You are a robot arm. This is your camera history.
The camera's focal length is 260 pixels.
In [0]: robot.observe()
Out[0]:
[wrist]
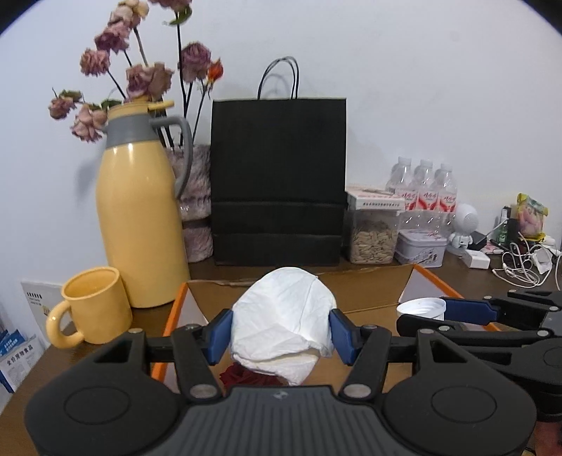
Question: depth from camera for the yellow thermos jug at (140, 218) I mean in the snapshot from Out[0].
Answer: 32.4 centimeters.

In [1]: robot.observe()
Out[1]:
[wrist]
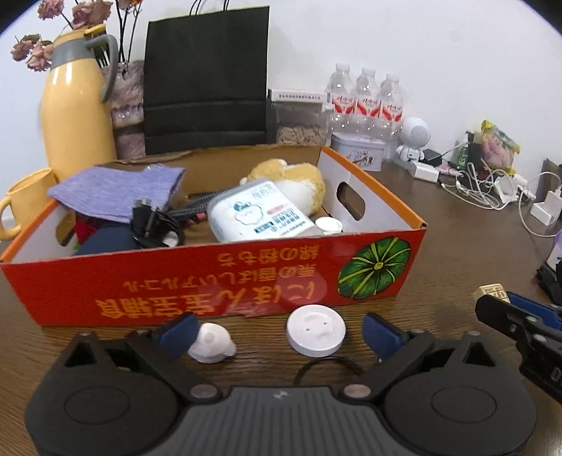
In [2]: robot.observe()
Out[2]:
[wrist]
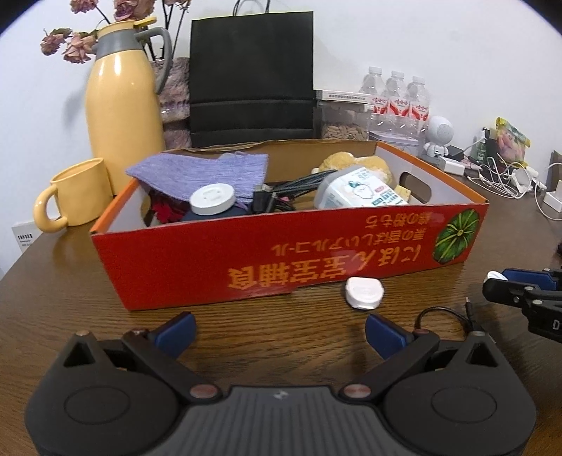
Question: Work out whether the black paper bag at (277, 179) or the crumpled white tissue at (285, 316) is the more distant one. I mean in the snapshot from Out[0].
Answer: The black paper bag.

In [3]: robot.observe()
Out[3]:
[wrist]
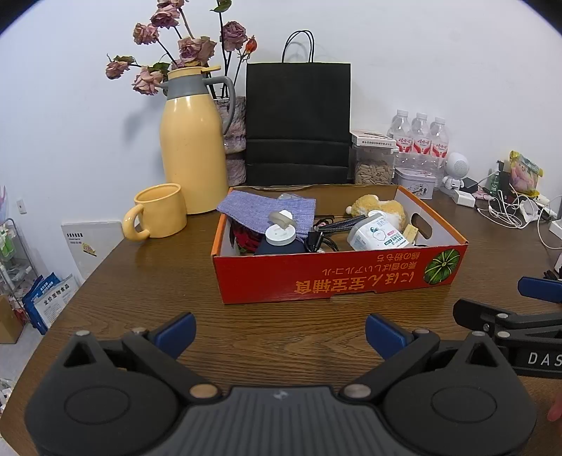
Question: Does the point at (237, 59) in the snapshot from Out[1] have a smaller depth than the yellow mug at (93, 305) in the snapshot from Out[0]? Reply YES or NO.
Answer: NO.

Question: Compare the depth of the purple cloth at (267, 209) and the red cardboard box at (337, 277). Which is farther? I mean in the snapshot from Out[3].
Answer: The purple cloth.

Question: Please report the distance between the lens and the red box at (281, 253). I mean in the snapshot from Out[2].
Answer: 16.7 centimeters.

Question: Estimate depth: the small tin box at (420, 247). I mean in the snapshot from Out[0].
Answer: 48.7 centimeters.

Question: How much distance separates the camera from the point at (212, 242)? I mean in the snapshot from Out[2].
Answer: 15.2 centimeters.

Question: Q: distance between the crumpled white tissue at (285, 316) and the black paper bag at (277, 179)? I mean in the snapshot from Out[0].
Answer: 36.0 centimeters.

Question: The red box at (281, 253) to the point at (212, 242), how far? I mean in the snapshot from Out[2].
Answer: 4.4 centimeters.

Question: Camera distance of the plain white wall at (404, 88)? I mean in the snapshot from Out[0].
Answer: 49.6 centimeters.

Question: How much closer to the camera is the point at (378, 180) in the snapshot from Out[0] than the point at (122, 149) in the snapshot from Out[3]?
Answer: 15.2 centimeters.

